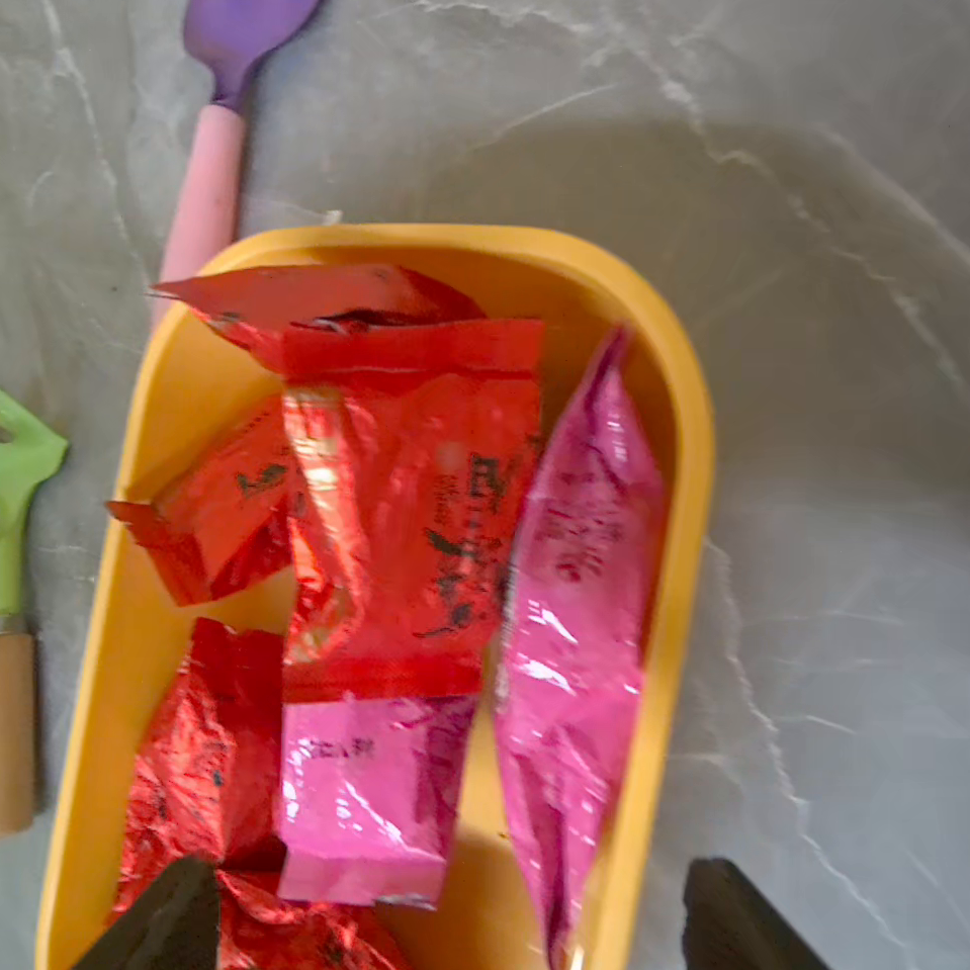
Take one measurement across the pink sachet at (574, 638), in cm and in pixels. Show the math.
Actual span ≈ 11.9 cm
Edges: (537, 913), (616, 331)
Apparent span = √((616 - 537)² + (913 - 331)²) = 587 px
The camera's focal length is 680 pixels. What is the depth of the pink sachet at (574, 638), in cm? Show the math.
Depth = focal length × actual span / apparent span = 680 × 11.9 / 587 = 13.8 cm
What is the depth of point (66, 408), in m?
0.323
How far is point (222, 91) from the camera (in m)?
0.280
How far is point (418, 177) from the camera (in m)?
0.244
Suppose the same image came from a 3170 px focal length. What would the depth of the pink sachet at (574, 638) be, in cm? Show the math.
Depth = focal length × actual span / apparent span = 3170 × 11.9 / 587 = 64.3 cm
